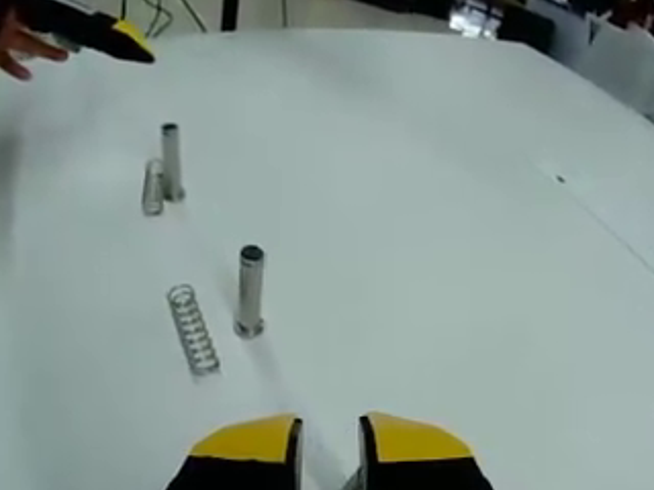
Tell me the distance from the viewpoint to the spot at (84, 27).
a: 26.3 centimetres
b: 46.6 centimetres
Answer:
a
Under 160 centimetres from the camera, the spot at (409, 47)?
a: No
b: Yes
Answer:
b
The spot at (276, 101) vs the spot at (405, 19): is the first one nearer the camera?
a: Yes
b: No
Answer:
a
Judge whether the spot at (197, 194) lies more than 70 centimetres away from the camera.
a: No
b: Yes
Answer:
a
